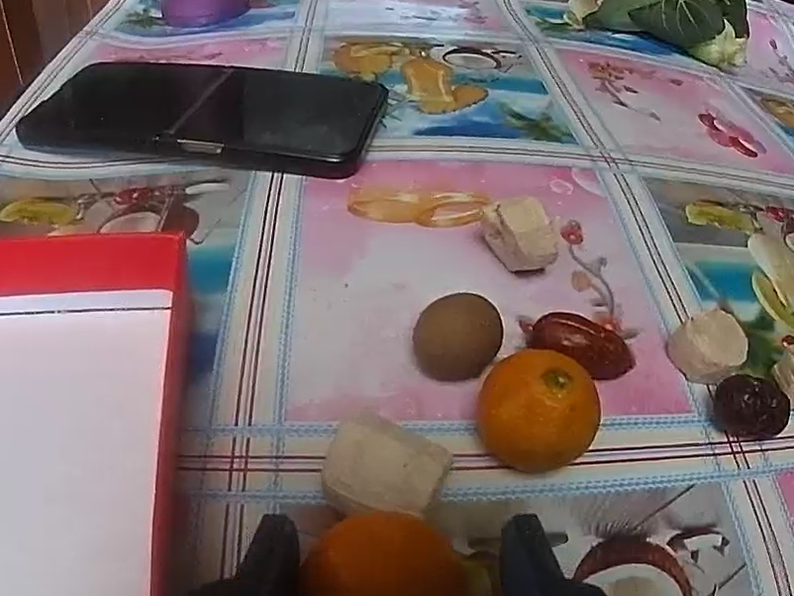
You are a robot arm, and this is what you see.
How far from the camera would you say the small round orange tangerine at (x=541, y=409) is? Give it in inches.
The small round orange tangerine at (x=541, y=409) sits 5.5 in from the camera.
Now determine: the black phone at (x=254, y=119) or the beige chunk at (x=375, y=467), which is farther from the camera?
Out of the black phone at (x=254, y=119) and the beige chunk at (x=375, y=467), the one further from the camera is the black phone.
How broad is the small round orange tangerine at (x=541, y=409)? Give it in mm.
The true width of the small round orange tangerine at (x=541, y=409) is 31 mm.
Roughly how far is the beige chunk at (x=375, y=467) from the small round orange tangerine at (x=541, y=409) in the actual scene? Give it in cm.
Between the beige chunk at (x=375, y=467) and the small round orange tangerine at (x=541, y=409), the distance is 4.2 cm.
